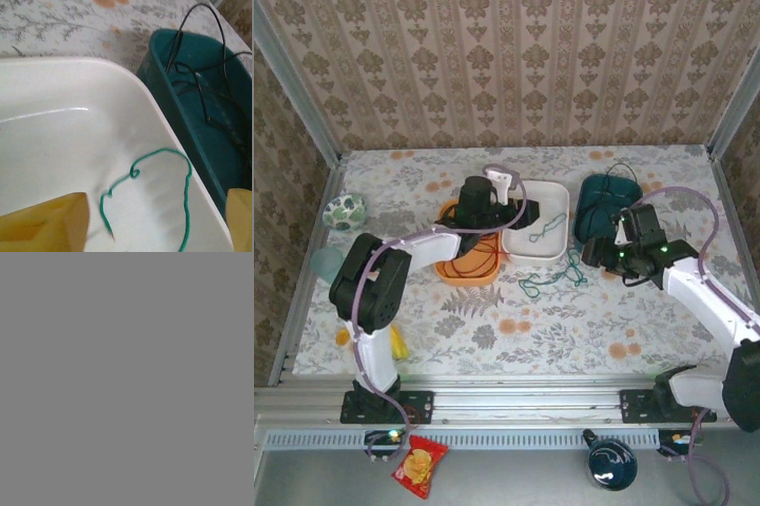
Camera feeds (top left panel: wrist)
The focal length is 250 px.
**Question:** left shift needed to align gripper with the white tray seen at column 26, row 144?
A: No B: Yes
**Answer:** B

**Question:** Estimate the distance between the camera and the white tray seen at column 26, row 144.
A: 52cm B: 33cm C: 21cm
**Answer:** C

